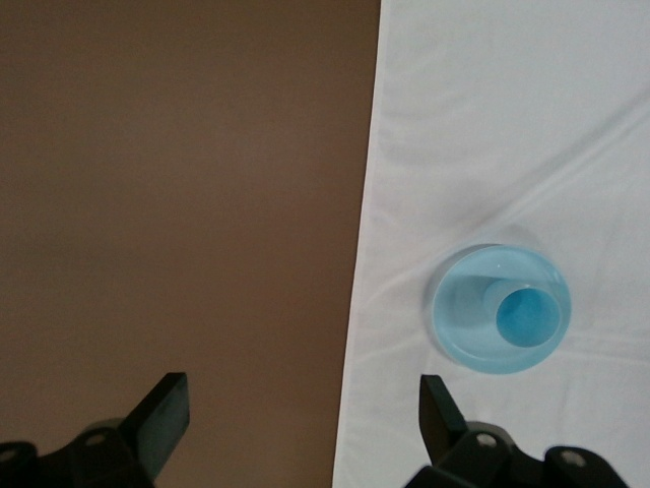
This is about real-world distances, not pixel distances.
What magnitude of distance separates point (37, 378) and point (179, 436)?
663 mm

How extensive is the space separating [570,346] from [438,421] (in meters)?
0.529

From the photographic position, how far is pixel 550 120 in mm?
501

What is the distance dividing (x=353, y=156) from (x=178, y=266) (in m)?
0.302

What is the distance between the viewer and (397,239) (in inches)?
21.44

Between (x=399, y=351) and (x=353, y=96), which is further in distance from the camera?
(x=399, y=351)

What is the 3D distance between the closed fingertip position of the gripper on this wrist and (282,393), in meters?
0.466

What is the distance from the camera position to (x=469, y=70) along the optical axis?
50.1 centimetres

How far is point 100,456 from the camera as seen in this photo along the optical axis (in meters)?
0.097

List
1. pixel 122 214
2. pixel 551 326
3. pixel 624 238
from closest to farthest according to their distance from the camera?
pixel 551 326 → pixel 624 238 → pixel 122 214

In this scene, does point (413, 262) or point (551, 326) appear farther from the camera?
point (413, 262)

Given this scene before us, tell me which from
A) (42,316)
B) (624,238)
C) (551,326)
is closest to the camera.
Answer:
(551,326)

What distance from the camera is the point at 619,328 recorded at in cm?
53.8

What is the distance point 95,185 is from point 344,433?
52.5 cm

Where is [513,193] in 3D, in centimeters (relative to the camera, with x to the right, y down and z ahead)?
(24.6, -7.3, 52.1)

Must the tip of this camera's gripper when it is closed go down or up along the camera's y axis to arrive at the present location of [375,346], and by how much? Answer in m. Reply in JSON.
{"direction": "down", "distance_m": 0.080}

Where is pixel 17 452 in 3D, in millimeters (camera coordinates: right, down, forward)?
(-77, 51, 98)

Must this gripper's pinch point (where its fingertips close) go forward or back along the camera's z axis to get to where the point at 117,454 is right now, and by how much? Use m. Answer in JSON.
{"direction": "back", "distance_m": 0.067}

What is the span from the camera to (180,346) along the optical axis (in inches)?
23.65

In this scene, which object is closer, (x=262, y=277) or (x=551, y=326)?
(x=551, y=326)

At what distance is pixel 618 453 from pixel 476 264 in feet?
1.155

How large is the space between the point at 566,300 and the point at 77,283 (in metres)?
0.712

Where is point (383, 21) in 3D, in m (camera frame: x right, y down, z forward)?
(0.071, -0.290, 0.500)

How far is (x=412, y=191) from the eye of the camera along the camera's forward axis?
1.745 ft

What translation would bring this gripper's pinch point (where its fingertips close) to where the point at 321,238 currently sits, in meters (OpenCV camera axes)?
(0.001, -0.076, 0.390)

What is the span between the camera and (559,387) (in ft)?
1.834

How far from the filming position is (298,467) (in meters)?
0.617
